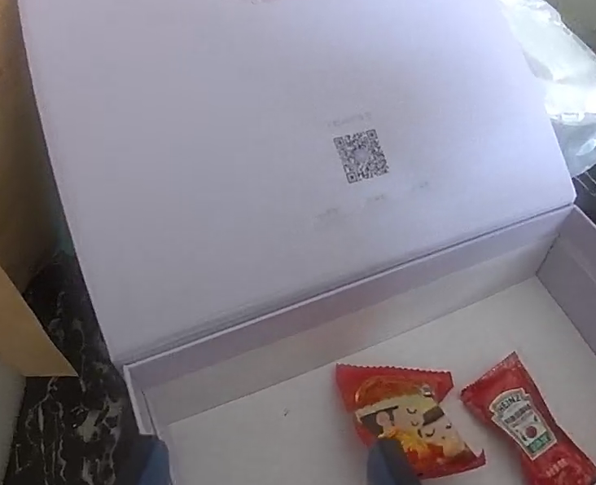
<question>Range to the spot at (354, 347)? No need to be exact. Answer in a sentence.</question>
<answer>Seen from the camera, the spot at (354, 347) lies at a depth of 0.22 meters.</answer>
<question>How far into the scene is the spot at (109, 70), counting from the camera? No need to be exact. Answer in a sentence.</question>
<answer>The camera is separated from the spot at (109, 70) by 0.17 meters.</answer>
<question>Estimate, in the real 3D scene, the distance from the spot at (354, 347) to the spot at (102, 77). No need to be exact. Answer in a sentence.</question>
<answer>The real-world distance between the spot at (354, 347) and the spot at (102, 77) is approximately 0.16 meters.</answer>
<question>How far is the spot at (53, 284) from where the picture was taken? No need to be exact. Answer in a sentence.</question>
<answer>Looking through the camera, the spot at (53, 284) is about 0.25 meters away.</answer>
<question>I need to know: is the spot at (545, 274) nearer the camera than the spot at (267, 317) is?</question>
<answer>No.</answer>
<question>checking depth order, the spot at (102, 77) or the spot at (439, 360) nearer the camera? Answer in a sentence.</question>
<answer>In the depth comparison of the spot at (102, 77) and the spot at (439, 360), the closer one is the spot at (102, 77).</answer>
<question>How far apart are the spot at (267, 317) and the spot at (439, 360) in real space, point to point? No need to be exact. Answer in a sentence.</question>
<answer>The Euclidean distance from the spot at (267, 317) to the spot at (439, 360) measures 0.10 meters.</answer>
